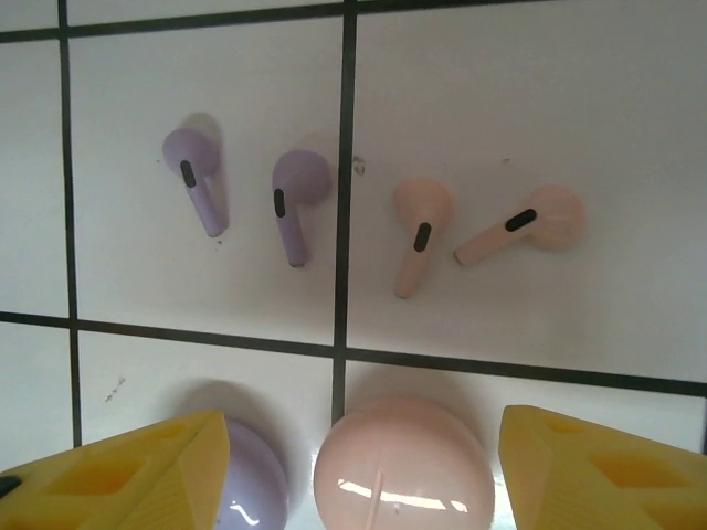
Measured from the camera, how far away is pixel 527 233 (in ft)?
0.356

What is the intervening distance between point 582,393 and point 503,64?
0.299ft

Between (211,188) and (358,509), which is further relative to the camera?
(211,188)

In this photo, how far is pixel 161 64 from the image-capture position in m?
0.138

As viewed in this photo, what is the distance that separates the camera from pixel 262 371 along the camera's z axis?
0.459 feet

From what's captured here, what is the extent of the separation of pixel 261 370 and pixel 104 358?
0.061 m

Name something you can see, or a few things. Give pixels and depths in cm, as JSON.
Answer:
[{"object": "lilac glossy rounded pod", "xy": [249, 486], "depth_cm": 12.9}, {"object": "lilac stemmed plastic earbuds", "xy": [197, 178], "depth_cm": 12.9}, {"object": "pale pink stemmed plastic earbuds", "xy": [422, 226], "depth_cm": 11.0}, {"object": "pale pink glossy rounded pod", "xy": [403, 476], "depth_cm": 11.2}]

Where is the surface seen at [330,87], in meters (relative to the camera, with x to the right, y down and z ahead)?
(-0.006, -0.053, 0.126)

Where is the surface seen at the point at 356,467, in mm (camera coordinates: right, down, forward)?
(1, 52, 114)

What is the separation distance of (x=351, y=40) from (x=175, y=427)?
0.109 m

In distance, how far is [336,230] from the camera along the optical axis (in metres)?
0.130

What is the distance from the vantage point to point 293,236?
127mm

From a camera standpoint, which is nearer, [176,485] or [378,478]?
[176,485]

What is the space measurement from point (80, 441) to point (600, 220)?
0.189 meters

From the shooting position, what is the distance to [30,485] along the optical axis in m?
0.062

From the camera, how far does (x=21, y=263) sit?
0.159 metres

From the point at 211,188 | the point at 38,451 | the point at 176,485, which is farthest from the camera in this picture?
the point at 38,451

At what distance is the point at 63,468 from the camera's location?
6.7 cm
